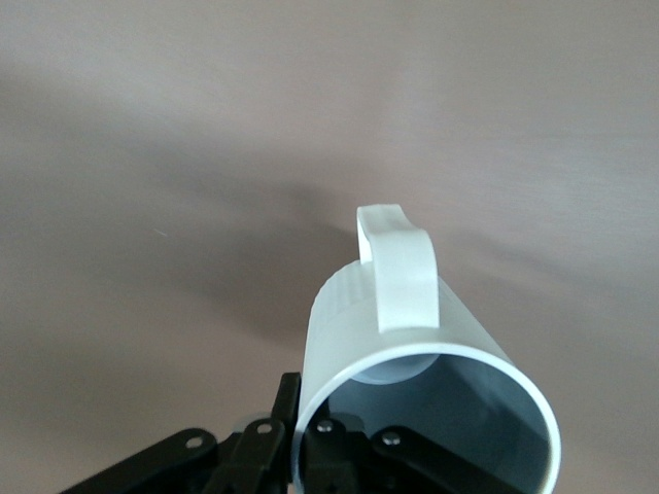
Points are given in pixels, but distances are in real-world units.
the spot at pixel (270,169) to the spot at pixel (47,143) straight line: 174 millimetres
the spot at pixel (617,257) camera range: 249 millimetres
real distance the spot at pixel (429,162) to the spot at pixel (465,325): 157 millimetres
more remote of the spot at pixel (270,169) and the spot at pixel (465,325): the spot at pixel (270,169)
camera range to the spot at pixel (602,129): 238 millimetres
